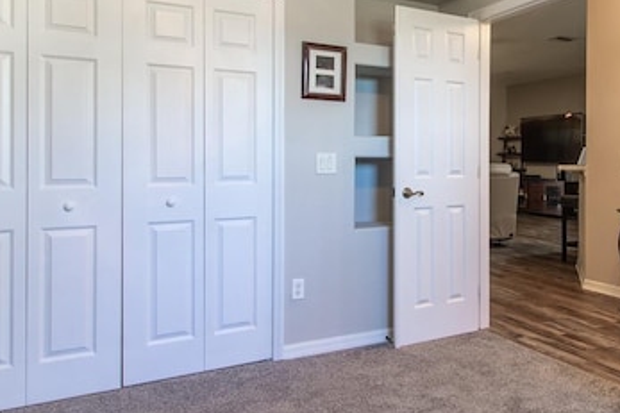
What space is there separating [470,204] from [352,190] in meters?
0.79

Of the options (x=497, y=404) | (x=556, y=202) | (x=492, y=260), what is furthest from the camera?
(x=556, y=202)

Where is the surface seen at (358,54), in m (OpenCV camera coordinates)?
(0.30, -0.92, 3.23)

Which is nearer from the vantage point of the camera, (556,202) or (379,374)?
(379,374)

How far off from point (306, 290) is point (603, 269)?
2.70 meters

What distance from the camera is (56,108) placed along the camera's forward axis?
8.82ft

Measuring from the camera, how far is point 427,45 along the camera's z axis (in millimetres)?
3212

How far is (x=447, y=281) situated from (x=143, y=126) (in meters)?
1.96

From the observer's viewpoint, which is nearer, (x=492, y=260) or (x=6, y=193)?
(x=6, y=193)

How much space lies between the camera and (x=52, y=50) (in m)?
2.66

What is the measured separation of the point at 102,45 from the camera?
273 centimetres

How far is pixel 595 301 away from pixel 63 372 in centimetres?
356

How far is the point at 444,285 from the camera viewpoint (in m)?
3.34

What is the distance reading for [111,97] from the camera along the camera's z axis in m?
2.76

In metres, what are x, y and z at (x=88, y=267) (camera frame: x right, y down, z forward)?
(-1.02, 0.28, 2.80)

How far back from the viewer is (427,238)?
327cm

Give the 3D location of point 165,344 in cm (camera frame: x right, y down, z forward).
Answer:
(-70, 68, 294)

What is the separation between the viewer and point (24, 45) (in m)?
2.62

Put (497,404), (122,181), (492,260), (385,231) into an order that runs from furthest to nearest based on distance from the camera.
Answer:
(492,260)
(385,231)
(122,181)
(497,404)

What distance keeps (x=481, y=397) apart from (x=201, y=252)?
5.16 ft

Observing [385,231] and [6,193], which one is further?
[385,231]

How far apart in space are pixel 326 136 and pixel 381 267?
879 millimetres

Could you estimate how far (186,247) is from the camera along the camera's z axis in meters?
2.94
